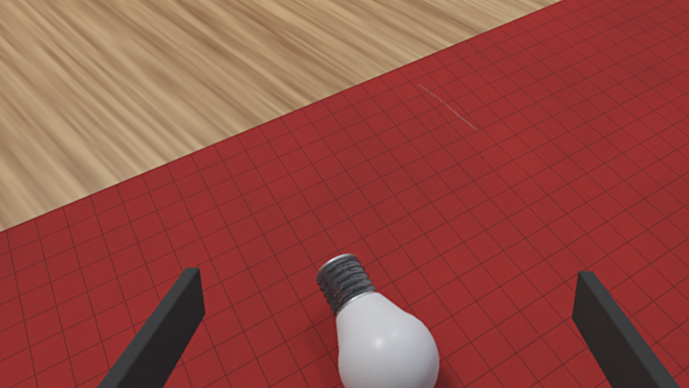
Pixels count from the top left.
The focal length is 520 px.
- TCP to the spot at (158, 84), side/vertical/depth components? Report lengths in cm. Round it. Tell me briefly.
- That's 10cm to the left, 2cm up and 12cm forward.
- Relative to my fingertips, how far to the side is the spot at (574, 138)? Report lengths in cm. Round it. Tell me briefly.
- About 7cm to the right.
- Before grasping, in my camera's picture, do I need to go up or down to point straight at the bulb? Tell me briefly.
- Head down to aim at the bulb.
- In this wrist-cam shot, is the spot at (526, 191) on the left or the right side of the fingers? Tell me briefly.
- I'm going with right.
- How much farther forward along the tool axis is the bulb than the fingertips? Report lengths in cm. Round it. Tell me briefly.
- Around 1cm forward.
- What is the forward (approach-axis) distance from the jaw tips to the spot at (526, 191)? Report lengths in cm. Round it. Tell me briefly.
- 8cm in the pointing direction.
